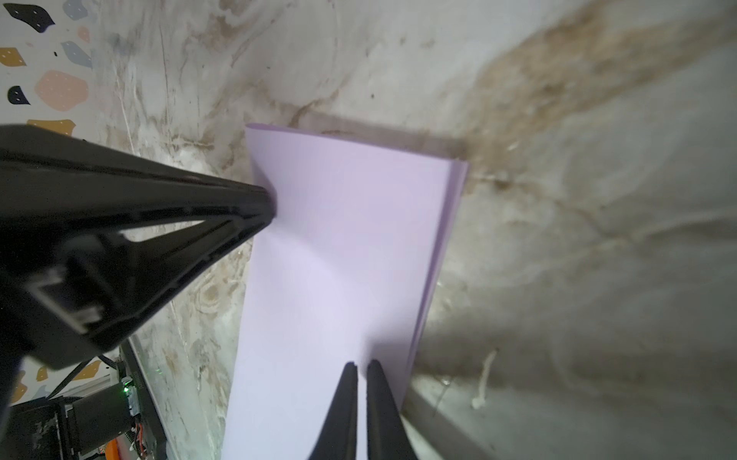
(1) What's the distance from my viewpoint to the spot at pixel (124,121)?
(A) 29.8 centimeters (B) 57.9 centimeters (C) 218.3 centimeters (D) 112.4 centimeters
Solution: (A) 29.8 centimeters
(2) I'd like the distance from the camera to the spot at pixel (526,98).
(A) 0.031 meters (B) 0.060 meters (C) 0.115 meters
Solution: (B) 0.060 meters
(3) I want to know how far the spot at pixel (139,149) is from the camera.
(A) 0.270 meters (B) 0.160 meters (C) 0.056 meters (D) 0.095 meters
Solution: (A) 0.270 meters
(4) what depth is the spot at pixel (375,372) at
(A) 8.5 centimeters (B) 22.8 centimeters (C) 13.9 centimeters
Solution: (A) 8.5 centimeters
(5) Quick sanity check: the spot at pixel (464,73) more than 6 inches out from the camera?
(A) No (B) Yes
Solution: (A) No
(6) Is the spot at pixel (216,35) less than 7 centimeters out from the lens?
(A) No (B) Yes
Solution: (A) No
